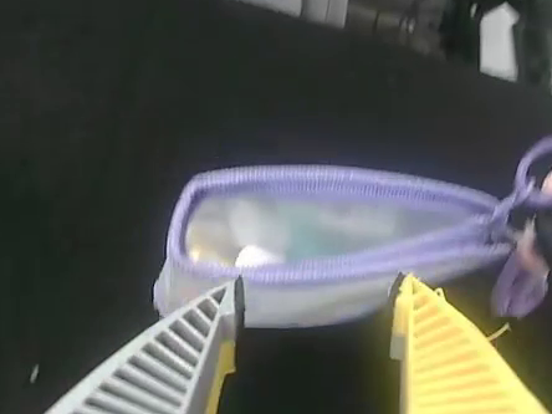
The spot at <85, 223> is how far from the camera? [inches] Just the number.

14.7

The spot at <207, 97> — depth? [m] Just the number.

0.426

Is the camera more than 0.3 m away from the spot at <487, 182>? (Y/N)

Y.

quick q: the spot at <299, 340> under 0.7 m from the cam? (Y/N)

Y.

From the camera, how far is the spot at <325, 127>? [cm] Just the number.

43.5

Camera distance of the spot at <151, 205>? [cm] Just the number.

38.6

